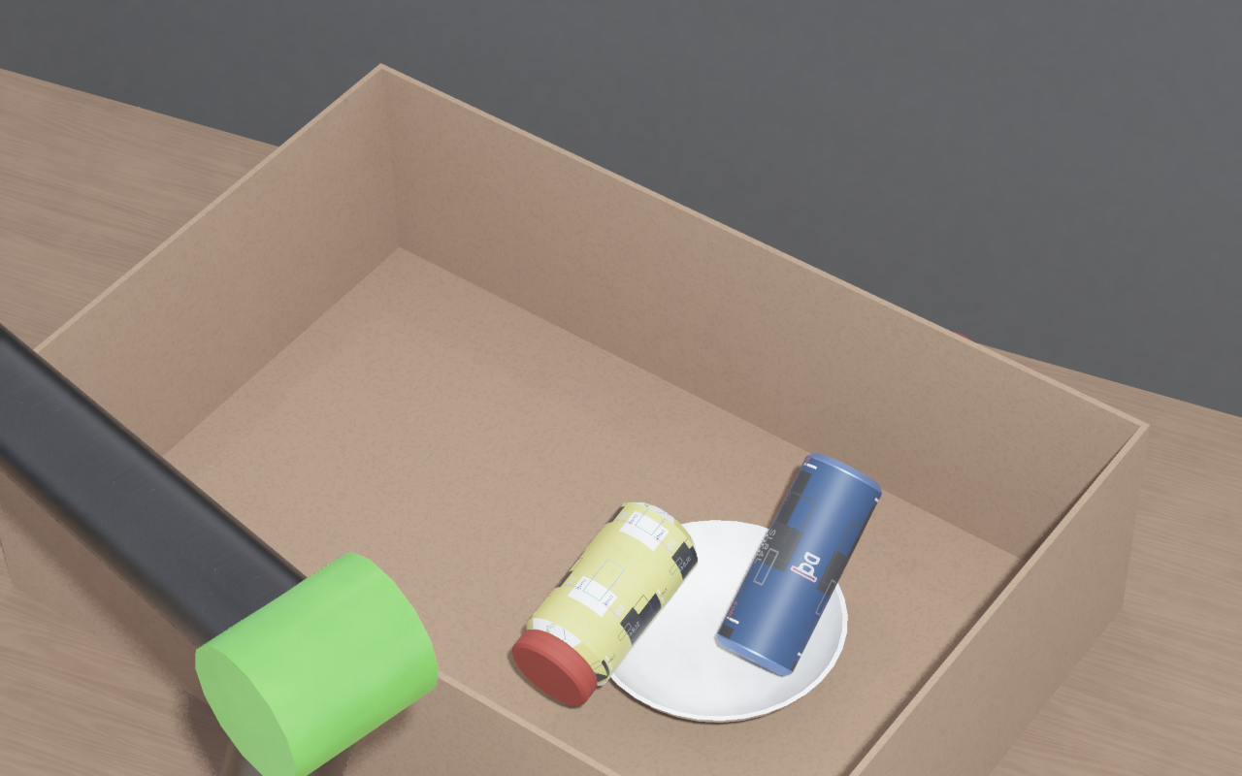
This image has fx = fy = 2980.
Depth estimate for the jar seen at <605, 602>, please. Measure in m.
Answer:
1.80
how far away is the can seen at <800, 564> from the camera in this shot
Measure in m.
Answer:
1.84
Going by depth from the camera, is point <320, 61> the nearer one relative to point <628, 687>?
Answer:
No.
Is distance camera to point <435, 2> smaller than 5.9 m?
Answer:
Yes.
